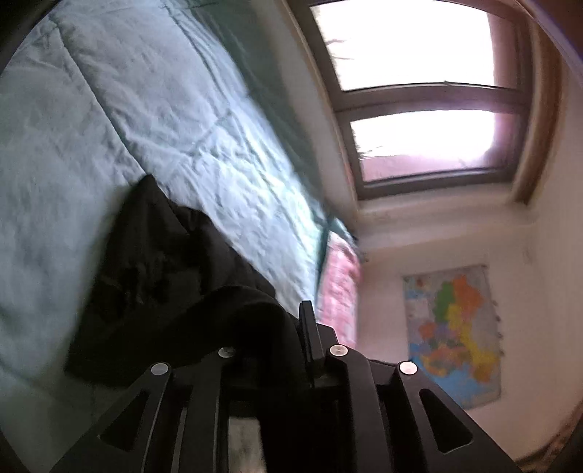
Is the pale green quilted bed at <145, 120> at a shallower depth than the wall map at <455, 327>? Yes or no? yes
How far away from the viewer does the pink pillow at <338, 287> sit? 1045 mm or so.
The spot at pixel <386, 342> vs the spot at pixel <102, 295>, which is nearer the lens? That would be the spot at pixel <102, 295>.
